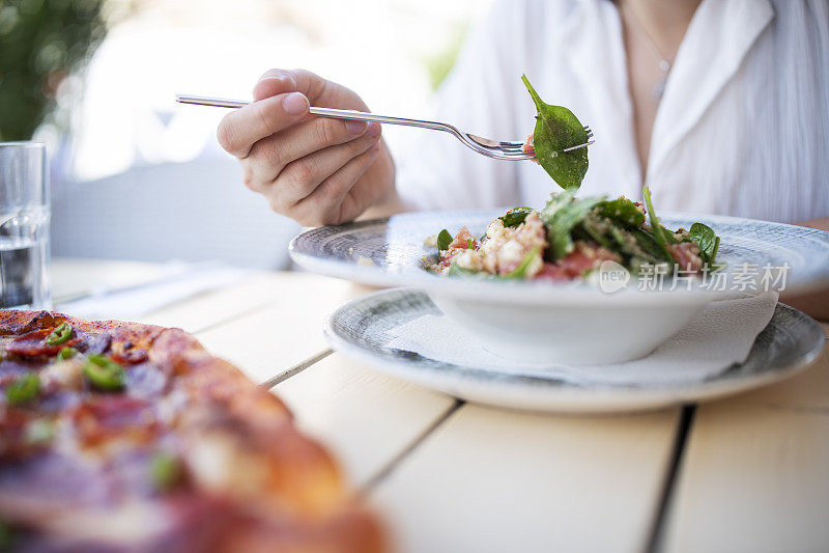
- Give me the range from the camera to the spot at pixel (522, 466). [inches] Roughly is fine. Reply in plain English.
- The spot at pixel (522, 466) sits about 13 inches away.
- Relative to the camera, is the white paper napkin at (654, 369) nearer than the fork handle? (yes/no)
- Yes
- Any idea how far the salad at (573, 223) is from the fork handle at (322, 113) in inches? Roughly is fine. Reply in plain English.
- Close to 7 inches.
